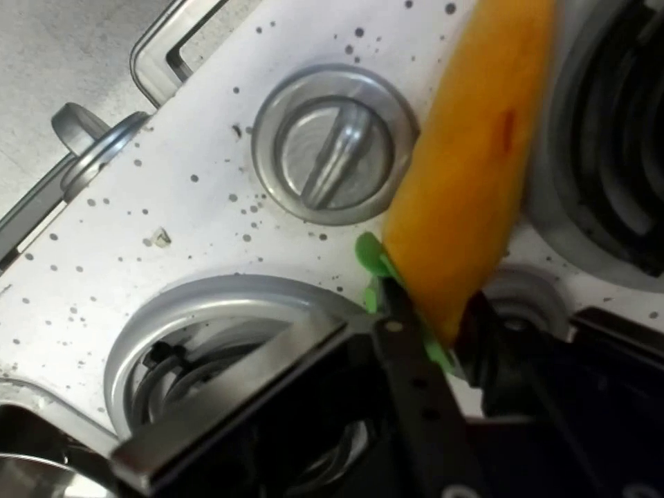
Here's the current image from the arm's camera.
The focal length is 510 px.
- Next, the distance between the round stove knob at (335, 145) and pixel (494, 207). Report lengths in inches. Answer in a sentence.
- The straight-line distance between the round stove knob at (335, 145) and pixel (494, 207) is 2.1 inches.
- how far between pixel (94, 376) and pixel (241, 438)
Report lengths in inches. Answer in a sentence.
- Pixel (94, 376) and pixel (241, 438) are 6.4 inches apart.
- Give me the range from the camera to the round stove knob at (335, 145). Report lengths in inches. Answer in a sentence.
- The camera is separated from the round stove knob at (335, 145) by 6.3 inches.
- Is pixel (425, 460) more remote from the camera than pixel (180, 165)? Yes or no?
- no
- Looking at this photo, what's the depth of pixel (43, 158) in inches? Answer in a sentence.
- In camera coordinates, pixel (43, 158) has a depth of 31.5 inches.
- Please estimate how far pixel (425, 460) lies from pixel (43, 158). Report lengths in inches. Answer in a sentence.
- The 3D distance between pixel (425, 460) and pixel (43, 158) comes to 34.6 inches.
